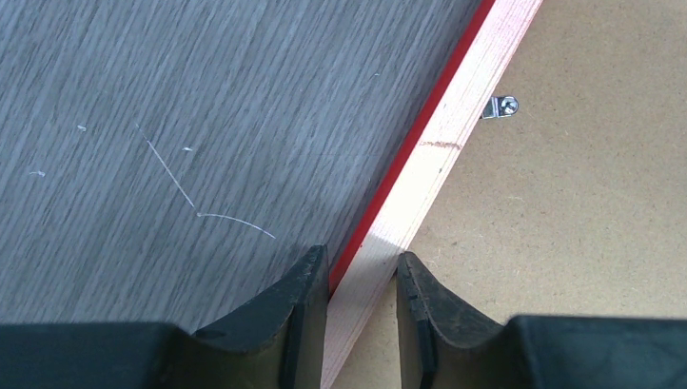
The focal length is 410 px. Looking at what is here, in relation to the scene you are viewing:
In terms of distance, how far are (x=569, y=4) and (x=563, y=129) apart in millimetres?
47

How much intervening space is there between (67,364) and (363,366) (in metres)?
0.135

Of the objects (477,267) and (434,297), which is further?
(477,267)

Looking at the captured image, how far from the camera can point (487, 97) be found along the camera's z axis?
14.0cm

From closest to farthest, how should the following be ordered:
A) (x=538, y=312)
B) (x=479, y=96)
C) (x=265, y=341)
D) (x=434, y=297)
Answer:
(x=265, y=341)
(x=434, y=297)
(x=479, y=96)
(x=538, y=312)

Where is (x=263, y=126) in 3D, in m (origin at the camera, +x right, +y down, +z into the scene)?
(-0.029, -0.025, 0.152)

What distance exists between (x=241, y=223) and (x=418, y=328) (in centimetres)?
9.4

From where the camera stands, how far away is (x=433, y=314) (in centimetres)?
8.3

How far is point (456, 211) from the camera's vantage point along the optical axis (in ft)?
0.501

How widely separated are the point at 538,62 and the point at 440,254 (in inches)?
3.20

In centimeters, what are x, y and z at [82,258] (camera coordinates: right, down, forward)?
(-9.2, 2.3, 14.9)

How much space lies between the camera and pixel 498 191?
154mm

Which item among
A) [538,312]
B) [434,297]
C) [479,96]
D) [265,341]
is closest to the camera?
[265,341]

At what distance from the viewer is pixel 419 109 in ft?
0.516

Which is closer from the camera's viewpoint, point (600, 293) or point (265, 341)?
point (265, 341)

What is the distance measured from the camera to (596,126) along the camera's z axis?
156mm

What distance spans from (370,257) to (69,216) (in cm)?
10.6

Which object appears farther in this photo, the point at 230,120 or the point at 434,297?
the point at 230,120

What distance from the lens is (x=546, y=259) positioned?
0.158 meters

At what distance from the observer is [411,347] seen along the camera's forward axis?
85mm

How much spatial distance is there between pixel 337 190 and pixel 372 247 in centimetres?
2.8

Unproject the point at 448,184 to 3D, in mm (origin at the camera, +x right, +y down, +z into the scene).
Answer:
(39, -3, 151)

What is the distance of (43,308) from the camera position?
0.148 metres
